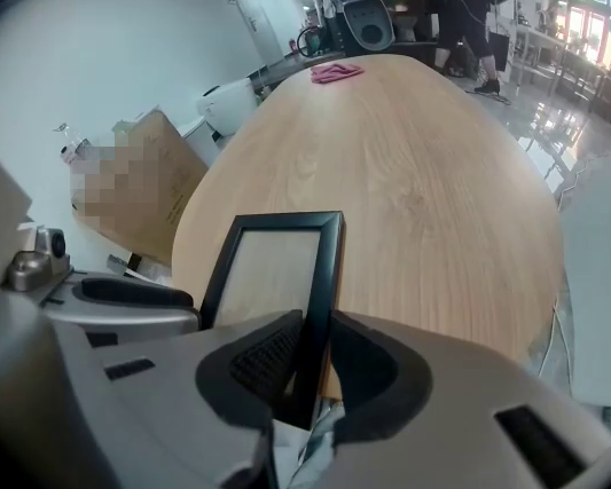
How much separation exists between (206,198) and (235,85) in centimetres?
171.3

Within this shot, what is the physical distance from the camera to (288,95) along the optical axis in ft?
1.214

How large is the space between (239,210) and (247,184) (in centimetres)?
4.3

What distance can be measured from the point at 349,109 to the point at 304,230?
245 mm

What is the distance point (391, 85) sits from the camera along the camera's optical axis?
0.792ft

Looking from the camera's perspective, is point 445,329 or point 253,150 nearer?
point 445,329

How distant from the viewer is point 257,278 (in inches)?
5.31

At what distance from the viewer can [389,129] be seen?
0.177 meters

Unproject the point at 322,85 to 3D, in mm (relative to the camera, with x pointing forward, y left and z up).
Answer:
(339, -40, 410)

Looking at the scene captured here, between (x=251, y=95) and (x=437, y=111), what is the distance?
71.23 inches

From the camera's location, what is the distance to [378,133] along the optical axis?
0.179 meters

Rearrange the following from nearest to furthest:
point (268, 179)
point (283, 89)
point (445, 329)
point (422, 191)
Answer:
point (445, 329), point (422, 191), point (268, 179), point (283, 89)

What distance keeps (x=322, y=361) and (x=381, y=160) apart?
186 millimetres

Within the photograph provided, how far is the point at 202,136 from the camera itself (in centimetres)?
94.9

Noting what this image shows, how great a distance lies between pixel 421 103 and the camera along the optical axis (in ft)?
0.609

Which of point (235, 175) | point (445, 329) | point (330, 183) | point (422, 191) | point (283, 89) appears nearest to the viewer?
point (445, 329)

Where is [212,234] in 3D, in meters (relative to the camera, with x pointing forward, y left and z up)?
(0.194, 0.111, 0.011)

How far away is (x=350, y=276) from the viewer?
12.0cm

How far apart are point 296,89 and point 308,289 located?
535mm

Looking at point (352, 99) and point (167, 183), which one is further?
point (167, 183)

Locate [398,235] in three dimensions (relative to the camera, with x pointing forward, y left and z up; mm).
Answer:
(120, -70, 6)

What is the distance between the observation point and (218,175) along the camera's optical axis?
0.853ft

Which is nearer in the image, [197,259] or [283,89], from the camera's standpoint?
[197,259]
